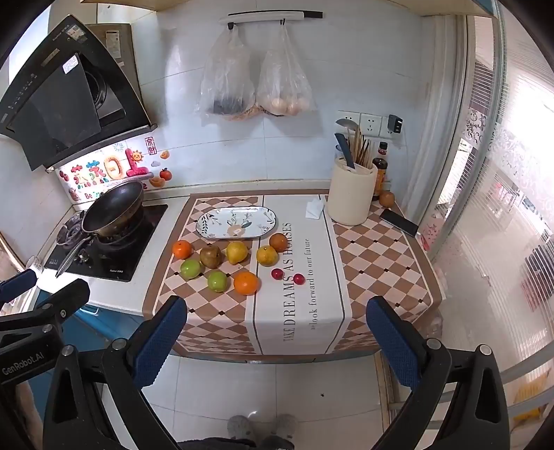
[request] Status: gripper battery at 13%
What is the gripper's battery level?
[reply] The gripper's battery is at 13%.
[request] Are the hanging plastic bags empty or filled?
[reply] Filled
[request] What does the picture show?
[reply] A kitchen counter with fruit and a patterned tray on a checkered mat, beside a stove with a pan, with bags hanging on the wall and black gripper parts in the foreground.
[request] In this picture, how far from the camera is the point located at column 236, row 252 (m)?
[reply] Around 0.596 m
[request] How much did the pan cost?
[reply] Can't tell from the photo
